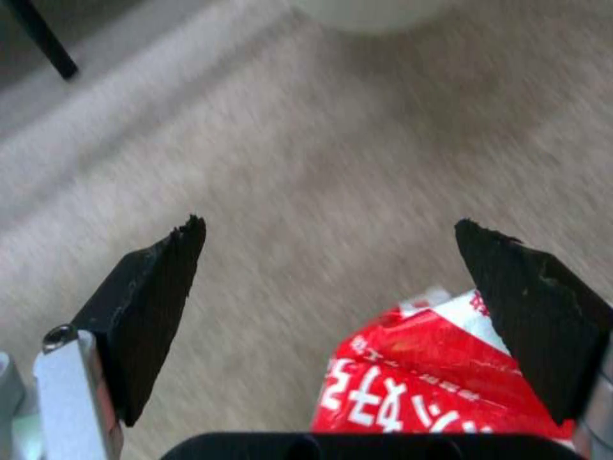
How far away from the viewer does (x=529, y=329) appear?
8.4 cm

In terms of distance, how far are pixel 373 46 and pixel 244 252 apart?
18.5 cm

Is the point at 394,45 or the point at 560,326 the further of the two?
the point at 394,45

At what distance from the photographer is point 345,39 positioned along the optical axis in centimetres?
30.2

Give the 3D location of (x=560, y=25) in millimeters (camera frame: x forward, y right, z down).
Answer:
(227, 185, -114)

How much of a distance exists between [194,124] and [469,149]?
0.25 meters

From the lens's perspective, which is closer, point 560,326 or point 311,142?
point 560,326

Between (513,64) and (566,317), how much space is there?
0.20 m

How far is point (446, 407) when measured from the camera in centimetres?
10.7

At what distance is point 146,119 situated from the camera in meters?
0.35

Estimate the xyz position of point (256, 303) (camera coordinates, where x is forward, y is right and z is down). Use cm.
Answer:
(19.1, -3.2, 3.3)

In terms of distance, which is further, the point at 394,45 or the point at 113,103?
the point at 113,103

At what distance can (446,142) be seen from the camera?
0.21m

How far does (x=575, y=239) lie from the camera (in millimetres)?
154

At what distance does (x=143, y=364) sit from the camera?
81 millimetres

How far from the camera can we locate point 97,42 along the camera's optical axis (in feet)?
1.72

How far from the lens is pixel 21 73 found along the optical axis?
0.55 m

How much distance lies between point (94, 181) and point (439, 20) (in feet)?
1.16

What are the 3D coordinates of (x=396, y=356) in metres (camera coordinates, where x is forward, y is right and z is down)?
(0.114, 0.032, 0.034)

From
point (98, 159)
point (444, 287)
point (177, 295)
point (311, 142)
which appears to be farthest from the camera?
point (98, 159)

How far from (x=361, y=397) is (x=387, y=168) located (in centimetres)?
12.6

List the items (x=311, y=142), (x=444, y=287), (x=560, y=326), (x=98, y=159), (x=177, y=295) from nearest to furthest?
(x=560, y=326) → (x=177, y=295) → (x=444, y=287) → (x=311, y=142) → (x=98, y=159)

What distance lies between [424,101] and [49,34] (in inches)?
20.62
